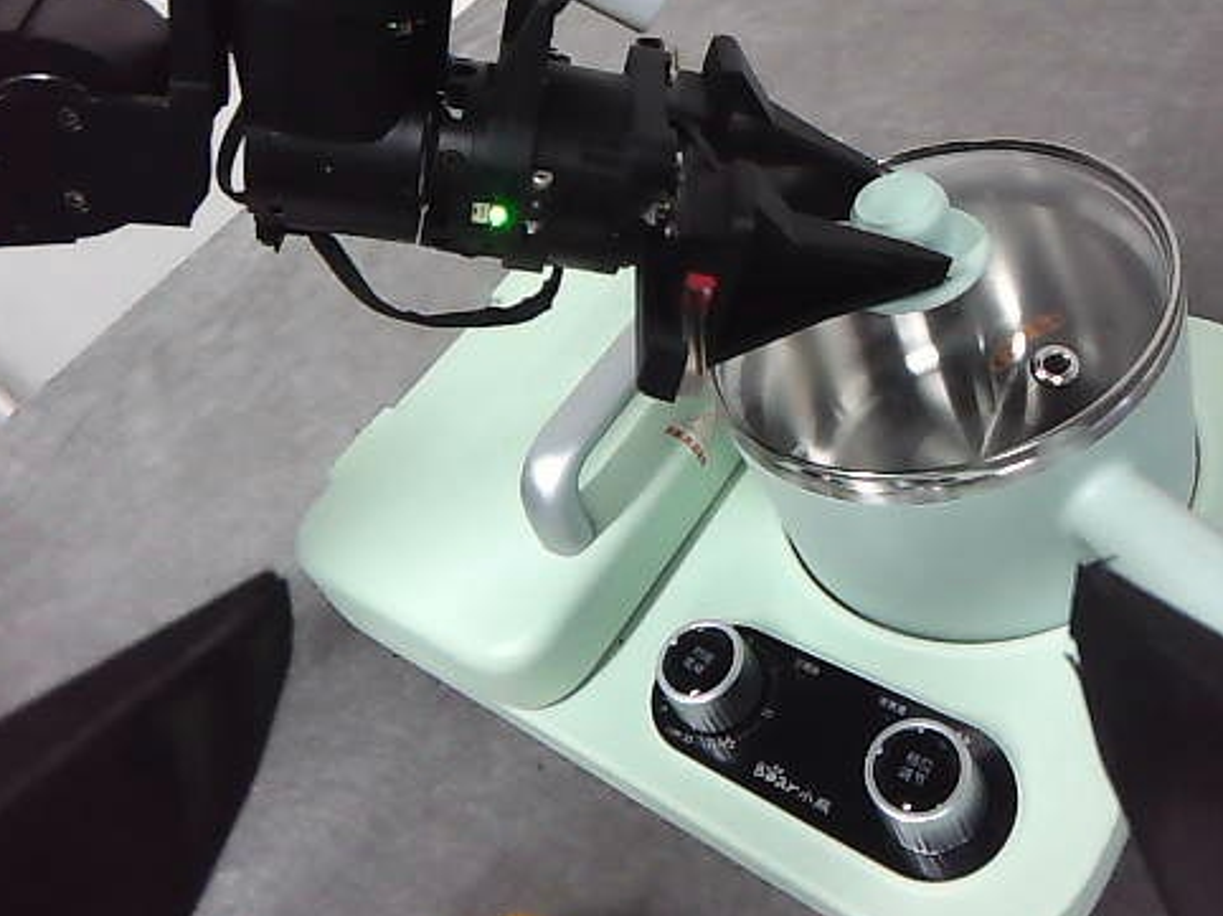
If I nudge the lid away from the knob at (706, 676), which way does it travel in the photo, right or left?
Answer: Right.
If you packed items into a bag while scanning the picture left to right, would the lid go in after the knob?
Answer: Yes.
